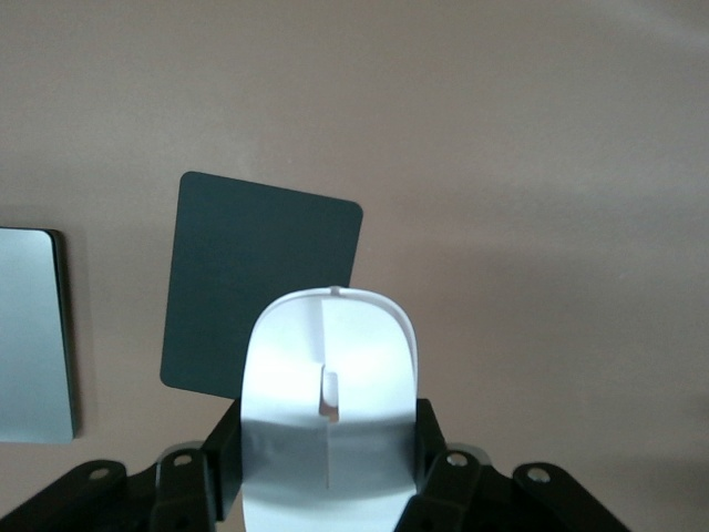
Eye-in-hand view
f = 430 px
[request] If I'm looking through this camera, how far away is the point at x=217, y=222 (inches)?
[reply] 15.0 in
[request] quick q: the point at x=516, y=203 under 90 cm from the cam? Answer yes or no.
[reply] yes
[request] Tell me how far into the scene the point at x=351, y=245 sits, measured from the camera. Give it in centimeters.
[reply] 38.4 cm
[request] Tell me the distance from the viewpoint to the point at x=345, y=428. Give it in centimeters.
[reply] 13.2 cm
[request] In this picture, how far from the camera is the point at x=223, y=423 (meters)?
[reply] 0.137 m
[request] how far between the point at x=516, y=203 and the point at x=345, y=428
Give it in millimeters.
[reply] 304 mm
